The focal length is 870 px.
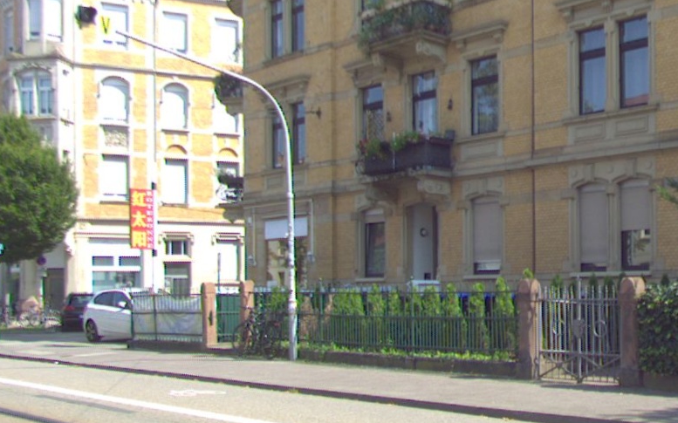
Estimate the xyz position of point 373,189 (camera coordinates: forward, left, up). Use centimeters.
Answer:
(2499, -104, 59)

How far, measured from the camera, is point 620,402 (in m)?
10.7

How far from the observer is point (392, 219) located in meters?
25.6

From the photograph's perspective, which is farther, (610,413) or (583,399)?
(583,399)

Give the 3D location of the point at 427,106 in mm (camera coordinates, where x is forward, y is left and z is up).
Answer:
(25680, -2606, 2967)

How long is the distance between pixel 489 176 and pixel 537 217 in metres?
2.05

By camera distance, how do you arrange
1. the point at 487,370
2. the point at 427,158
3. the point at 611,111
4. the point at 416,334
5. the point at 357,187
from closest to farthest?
1. the point at 487,370
2. the point at 416,334
3. the point at 611,111
4. the point at 427,158
5. the point at 357,187

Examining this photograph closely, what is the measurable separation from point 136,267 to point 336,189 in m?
23.1

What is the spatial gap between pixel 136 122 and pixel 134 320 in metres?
25.2

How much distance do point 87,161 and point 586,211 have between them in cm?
3275

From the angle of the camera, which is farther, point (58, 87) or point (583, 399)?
point (58, 87)

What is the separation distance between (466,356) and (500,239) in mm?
8162

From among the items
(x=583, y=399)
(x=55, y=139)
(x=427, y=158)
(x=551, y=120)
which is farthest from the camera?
(x=55, y=139)

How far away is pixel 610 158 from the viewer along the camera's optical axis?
63.1 feet

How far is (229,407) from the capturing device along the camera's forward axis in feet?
38.6

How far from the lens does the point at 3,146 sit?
41.3 metres

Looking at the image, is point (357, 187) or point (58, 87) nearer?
point (357, 187)

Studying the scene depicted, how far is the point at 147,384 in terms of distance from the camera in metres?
15.7

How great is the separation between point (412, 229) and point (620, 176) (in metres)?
7.58

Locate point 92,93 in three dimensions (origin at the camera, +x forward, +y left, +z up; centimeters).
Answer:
(4770, 1192, 561)

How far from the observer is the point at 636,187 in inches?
748

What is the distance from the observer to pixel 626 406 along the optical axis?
33.8 ft

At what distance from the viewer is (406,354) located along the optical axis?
1613cm
